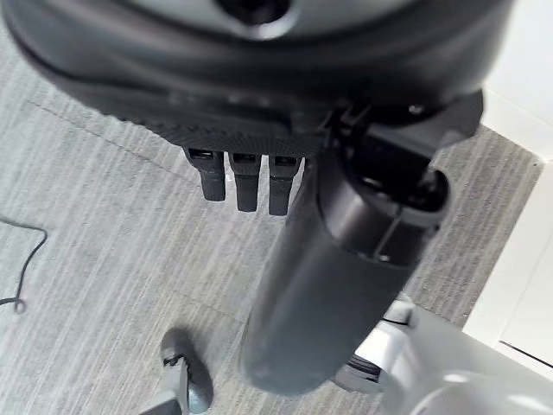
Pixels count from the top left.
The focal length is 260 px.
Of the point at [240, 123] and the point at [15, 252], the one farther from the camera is the point at [15, 252].
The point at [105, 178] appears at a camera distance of 56.3 cm.
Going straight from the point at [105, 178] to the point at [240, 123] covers 63.8 cm.
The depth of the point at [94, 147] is 56.3 cm.
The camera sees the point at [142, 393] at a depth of 55.6 cm.
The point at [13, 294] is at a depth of 55.1 cm.
